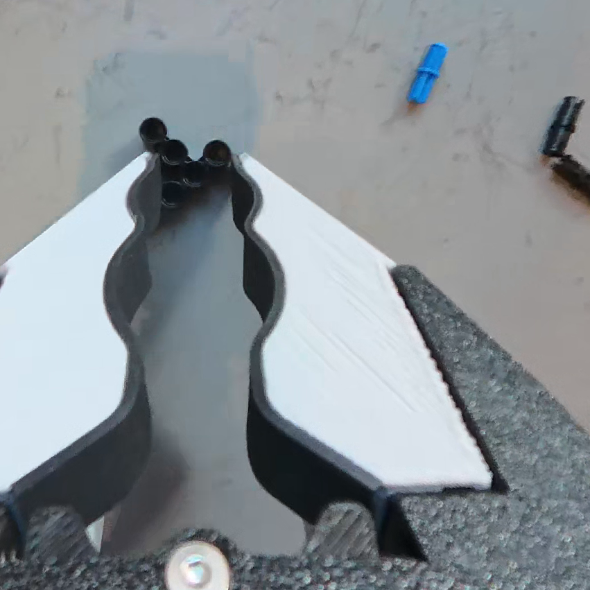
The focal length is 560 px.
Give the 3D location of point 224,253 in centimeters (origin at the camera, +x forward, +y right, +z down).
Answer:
(15.3, -2.1, -1.3)

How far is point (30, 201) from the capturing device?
5.64 inches

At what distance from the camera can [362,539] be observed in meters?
0.064

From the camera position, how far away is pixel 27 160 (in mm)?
142

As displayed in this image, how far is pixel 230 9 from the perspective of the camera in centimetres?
14.5

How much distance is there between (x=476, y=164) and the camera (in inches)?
6.26

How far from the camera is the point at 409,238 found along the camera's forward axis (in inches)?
6.26

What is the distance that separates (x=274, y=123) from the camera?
0.150m

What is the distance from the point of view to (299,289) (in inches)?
3.70

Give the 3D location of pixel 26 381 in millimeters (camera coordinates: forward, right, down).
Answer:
(72, -37, 11)

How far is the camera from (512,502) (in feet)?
0.232
